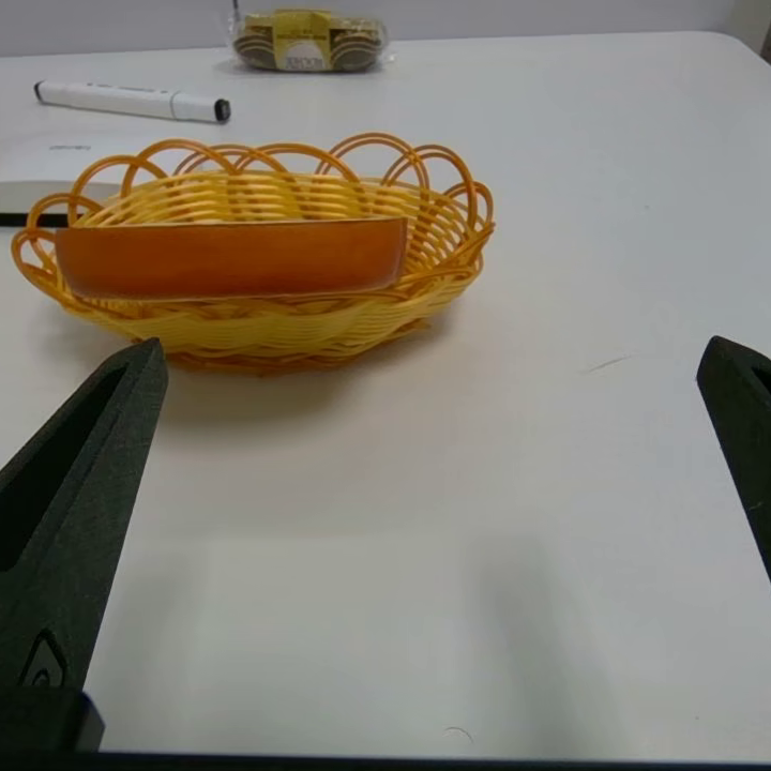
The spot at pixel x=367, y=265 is 8.2 centimetres above the table.
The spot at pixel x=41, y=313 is 0.0 centimetres above the table.
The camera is 18.4 centimetres above the table.
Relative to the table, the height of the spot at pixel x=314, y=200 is 3.3 centimetres.
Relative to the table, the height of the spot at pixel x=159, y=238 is 9.5 centimetres.
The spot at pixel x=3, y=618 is 12.3 centimetres above the table.
